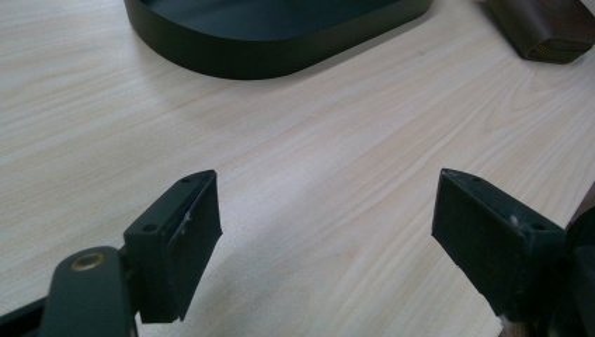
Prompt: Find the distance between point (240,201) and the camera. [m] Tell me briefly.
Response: 0.150 m, roughly.

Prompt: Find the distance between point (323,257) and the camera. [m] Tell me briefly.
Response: 0.143 m, roughly.

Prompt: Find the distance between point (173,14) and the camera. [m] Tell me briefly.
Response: 0.208 m, roughly.

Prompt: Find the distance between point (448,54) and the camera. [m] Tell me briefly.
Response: 0.254 m, roughly.

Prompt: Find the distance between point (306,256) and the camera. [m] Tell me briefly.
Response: 0.142 m, roughly.

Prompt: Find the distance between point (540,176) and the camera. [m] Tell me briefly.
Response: 0.199 m, roughly.

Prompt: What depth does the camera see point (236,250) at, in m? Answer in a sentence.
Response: Its depth is about 0.137 m.

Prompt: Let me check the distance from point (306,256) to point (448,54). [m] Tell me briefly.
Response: About 0.215 m, straight-line.

